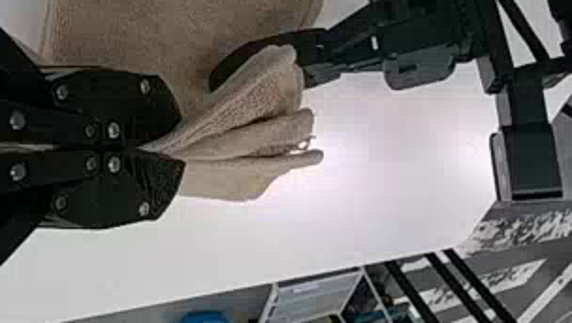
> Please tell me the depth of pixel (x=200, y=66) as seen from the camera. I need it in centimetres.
Approx. 32.9 centimeters.
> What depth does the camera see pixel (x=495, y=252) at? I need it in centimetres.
Approx. 320.4 centimeters.
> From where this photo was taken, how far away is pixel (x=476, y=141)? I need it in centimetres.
Approx. 55.4 centimeters.
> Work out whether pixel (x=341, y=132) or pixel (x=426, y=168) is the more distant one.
Pixel (x=426, y=168).
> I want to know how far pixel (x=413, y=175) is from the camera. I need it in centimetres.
Approx. 54.4 centimeters.
